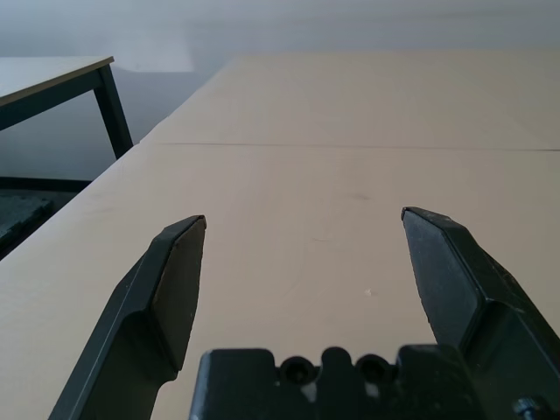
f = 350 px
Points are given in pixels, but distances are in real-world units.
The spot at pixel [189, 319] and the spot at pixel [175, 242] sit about 2.3 centimeters from each other.
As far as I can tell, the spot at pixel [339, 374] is 6.1 centimeters from the camera.
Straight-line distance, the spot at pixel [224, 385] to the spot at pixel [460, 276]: 6.1 centimeters.
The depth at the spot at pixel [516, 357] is 7.1 centimeters.
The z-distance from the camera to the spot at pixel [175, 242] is 9.9 centimeters.
